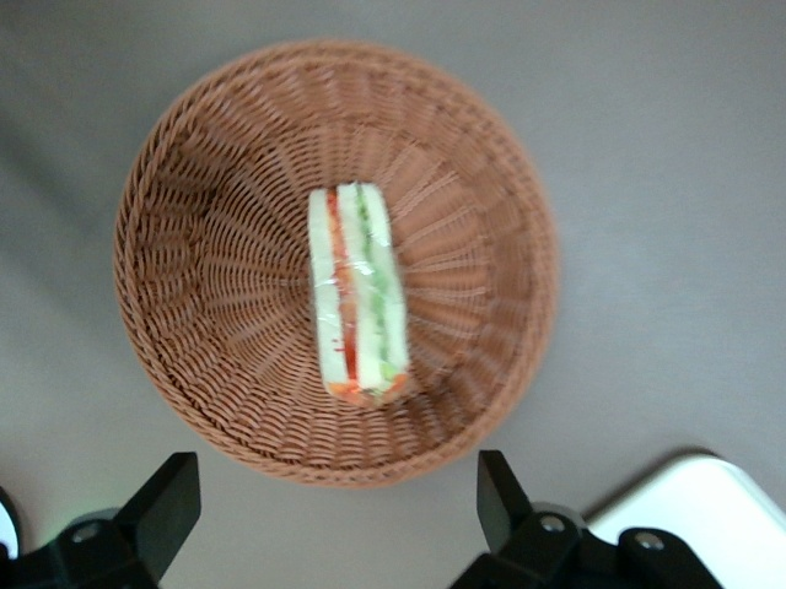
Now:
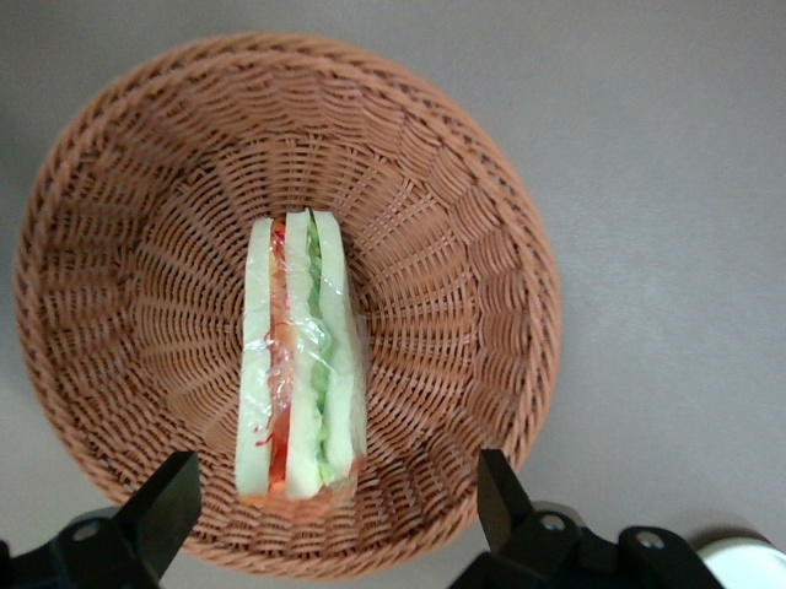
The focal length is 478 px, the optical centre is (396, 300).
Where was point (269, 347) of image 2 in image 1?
[336, 284]
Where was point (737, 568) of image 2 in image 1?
[695, 478]
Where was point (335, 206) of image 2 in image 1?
[375, 181]
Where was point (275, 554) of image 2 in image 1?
[323, 466]
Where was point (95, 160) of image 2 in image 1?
[184, 140]
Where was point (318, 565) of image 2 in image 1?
[359, 474]
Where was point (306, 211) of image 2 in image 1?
[354, 183]
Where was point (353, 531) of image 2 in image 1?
[386, 449]
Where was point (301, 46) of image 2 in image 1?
[358, 51]
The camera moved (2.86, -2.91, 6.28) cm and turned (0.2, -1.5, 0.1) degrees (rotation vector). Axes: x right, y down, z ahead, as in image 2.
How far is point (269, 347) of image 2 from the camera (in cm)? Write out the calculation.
Same point in image 1: (336, 284)
Lens distortion: small
With the camera's turn undone = (336, 284) rotated by (-0.2, 1.5, -0.1) degrees = (349, 286)
Shift in x = 349 − 269 = 80 px
Pixels from centre = 349 − 396 = -47 px
Depth = (focal length × move right − pixels from centre × move ahead) / shift = (478 × 2.86 − (-47) × 6.28) / 80 = (1367.08 − (-295.16)) / 80 = 1662.24 / 80 = 20.8 cm
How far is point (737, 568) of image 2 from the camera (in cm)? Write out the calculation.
Same point in image 1: (695, 478)
Lens distortion: small
With the camera's turn undone = (695, 478) rotated by (-0.2, 1.5, -0.1) degrees = (713, 482)
Shift in y = 482 − 568 = -86 px
Pixels from centre = 482 − 300 = 182 px
Depth = (focal length × move down − pixels from centre × move ahead) / shift = (478 × (-2.91) − 182 × 6.28) / (-86) = (-1390.98 − 1142.96) / (-86) = -2533.94 / (-86) = 29.5 cm
